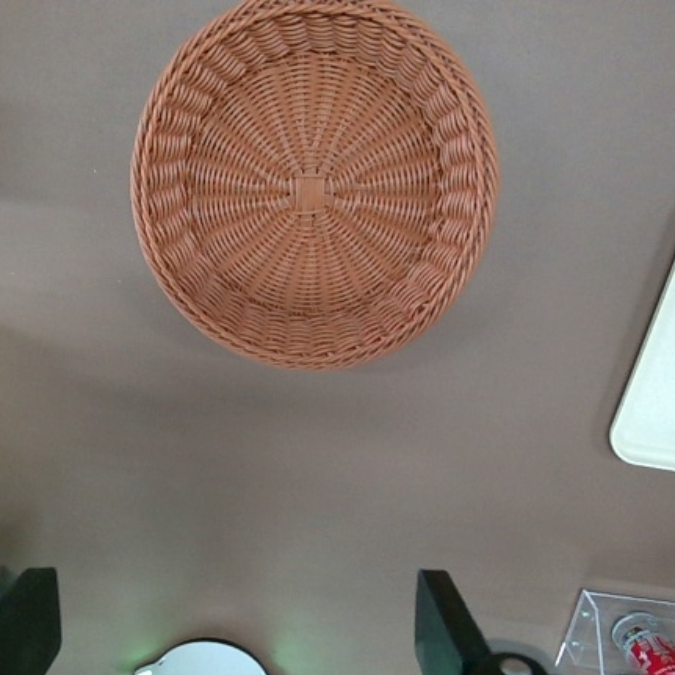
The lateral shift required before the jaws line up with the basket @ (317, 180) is 4.0 cm right.
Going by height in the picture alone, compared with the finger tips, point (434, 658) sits lower.
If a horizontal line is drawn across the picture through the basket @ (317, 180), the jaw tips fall below it.
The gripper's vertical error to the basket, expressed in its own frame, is 16.5 cm up.
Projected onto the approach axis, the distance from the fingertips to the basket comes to 39.3 cm.
